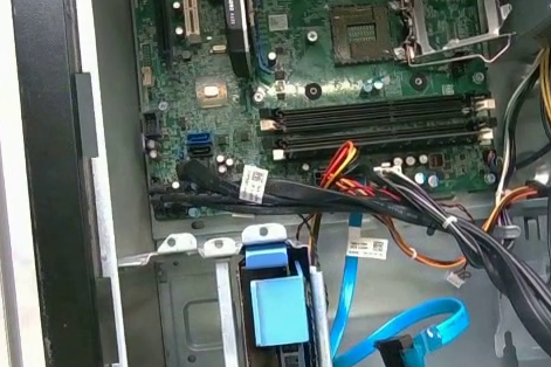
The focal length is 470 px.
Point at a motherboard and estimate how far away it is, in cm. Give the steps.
Location: (271, 35)
Endpoints: (138, 64), (484, 64)
Span in the image = 484 - 138 = 346 px
True span ≈ 24.4 cm
Depth = focal length · true span / span in the image = 470 · 24.4 / 346 = 33.1 cm
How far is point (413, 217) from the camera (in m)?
0.272
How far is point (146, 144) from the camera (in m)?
0.313
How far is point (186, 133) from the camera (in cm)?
32.2
